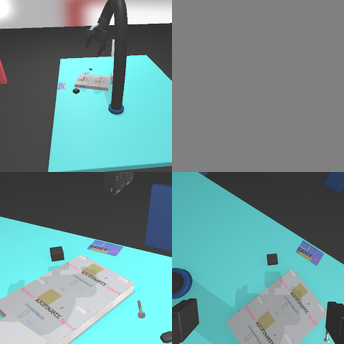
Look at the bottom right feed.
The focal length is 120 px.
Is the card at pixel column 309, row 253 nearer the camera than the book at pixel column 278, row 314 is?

Nope

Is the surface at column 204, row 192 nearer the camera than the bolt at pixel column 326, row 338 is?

Nope

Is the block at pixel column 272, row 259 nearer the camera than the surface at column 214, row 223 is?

Yep

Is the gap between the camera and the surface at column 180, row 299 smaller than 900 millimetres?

Yep

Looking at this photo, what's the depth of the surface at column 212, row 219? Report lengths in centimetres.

I'd estimate 44.1 centimetres.

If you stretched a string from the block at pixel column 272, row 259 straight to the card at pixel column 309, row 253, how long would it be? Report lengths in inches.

roughly 5.4 inches

